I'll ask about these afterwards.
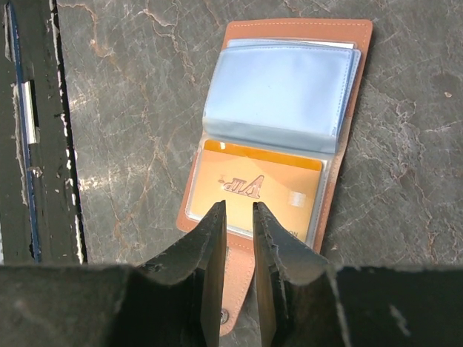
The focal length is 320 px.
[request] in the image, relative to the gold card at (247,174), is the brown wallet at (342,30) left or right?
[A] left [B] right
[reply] B
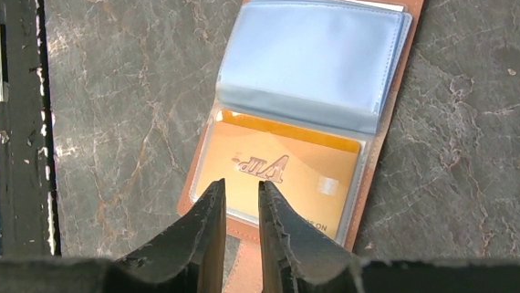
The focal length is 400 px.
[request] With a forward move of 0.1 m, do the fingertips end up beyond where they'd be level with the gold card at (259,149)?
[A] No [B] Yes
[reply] B
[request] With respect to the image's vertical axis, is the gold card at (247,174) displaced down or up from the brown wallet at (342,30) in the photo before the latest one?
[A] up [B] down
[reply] B
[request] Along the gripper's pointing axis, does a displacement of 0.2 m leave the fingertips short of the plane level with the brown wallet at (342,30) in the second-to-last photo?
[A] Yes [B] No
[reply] B
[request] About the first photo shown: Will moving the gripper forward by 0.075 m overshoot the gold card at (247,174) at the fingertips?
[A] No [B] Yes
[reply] B
